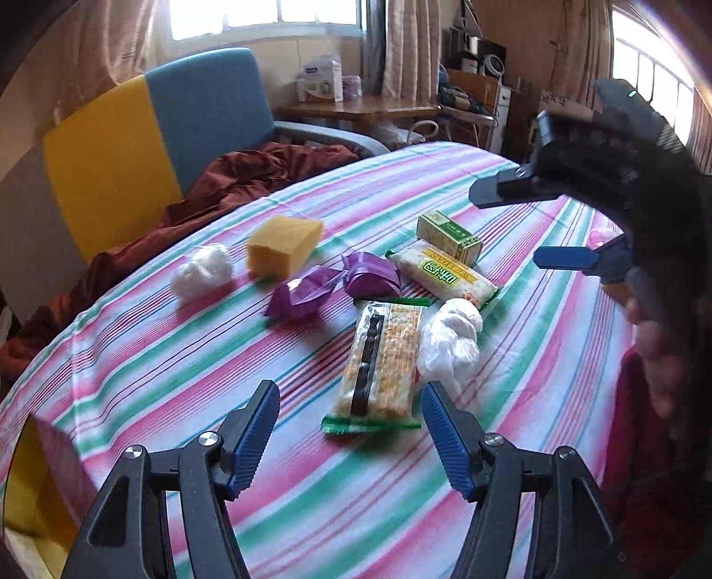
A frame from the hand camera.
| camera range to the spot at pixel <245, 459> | 73 mm. |
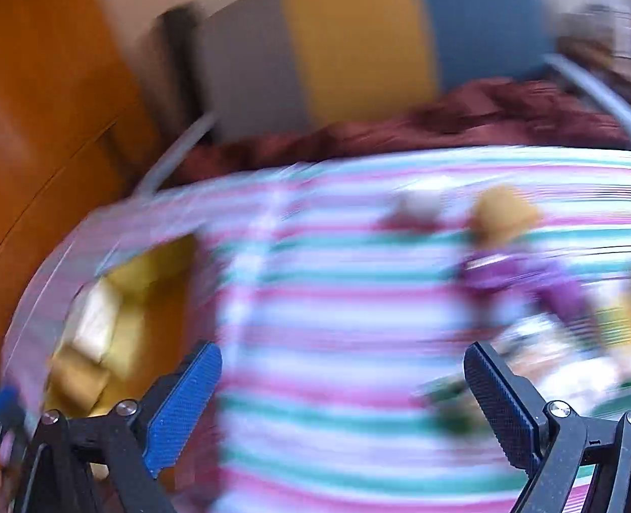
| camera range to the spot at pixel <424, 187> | 298 mm. |
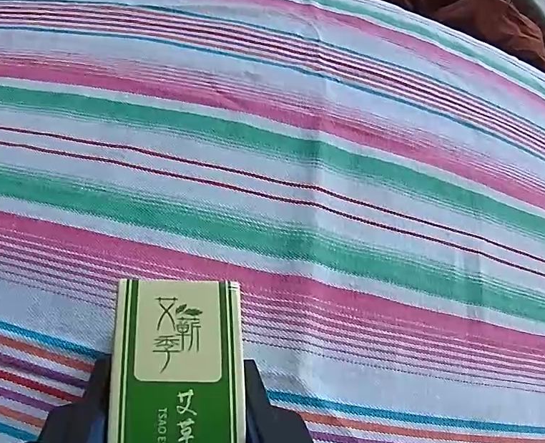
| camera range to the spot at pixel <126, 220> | 143 mm. |
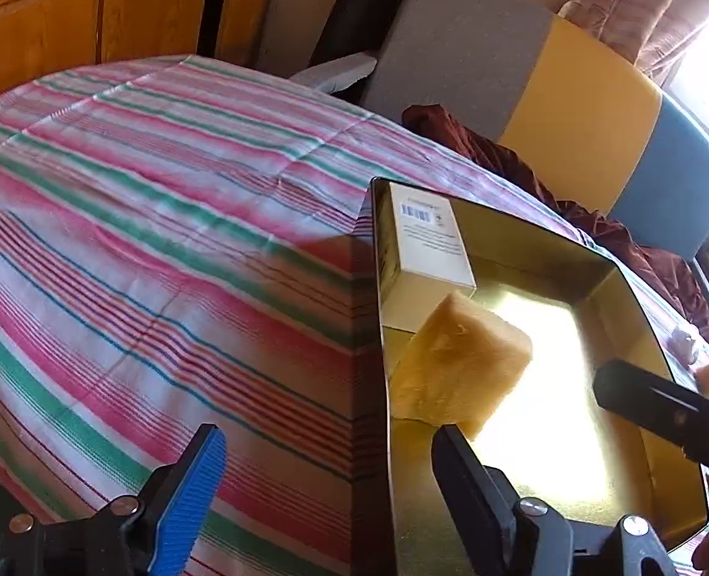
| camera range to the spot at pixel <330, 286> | 261 mm. |
